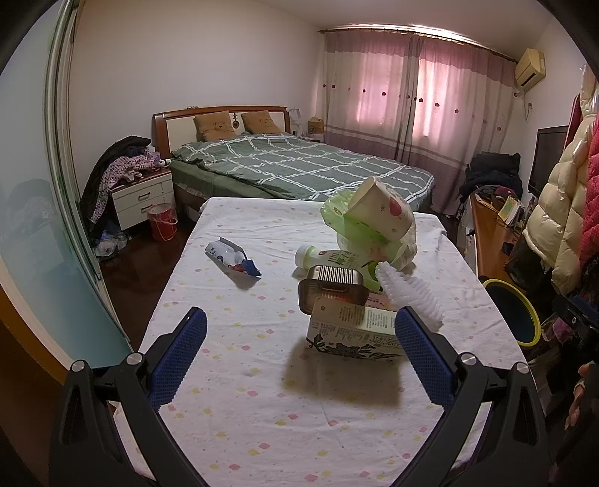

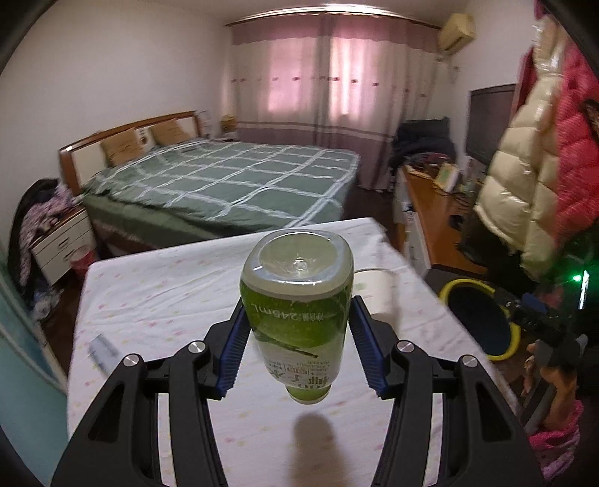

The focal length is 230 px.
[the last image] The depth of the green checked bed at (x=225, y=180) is 134 centimeters.
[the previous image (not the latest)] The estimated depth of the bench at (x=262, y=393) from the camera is 21 centimeters.
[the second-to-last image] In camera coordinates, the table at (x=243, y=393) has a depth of 20 centimeters.
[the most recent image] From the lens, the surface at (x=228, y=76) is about 270 centimeters away.
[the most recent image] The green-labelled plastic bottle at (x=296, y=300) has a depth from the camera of 9 centimeters.
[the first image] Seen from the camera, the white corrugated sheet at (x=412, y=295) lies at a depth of 26 centimeters.
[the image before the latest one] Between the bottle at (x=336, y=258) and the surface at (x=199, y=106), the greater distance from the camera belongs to the surface at (x=199, y=106).
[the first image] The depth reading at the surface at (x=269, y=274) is 37 centimeters.
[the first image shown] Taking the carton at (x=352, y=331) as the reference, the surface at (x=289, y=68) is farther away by 240 centimeters.
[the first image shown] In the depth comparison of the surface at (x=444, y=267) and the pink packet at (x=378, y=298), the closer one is the pink packet at (x=378, y=298).
